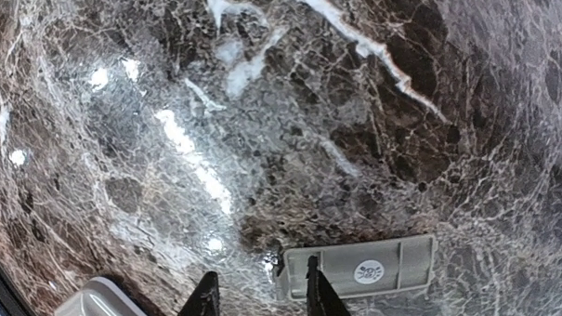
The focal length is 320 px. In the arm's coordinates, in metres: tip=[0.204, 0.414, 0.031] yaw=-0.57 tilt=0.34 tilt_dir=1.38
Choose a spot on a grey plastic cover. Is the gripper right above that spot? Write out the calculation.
Grey plastic cover: at (393, 266)
Spot straight below the gripper: (268, 258)
Gap right in the image ≈ 0.047 m
Gap up in the image ≈ -0.003 m
Image right, in the arm's axes = (cos(yaw), sin(yaw)) = (cos(-0.57), sin(-0.57)) = (0.842, -0.540)
Image up, in the arm's axes = (-sin(yaw), cos(yaw)) = (0.540, 0.842)
Move = gap right × image right + gap up × image up = 0.047 × (0.842, -0.540) + (-0.003) × (0.540, 0.842) = (0.038, -0.028) m
Target = tip + move = (0.204, 0.414) + (0.038, -0.028) = (0.242, 0.386) m
Length of the move = √(0.038² + (-0.028)²) = 0.047 m
Lined up (within 0.02 m)? 0.047 ≥ 0.02, so no
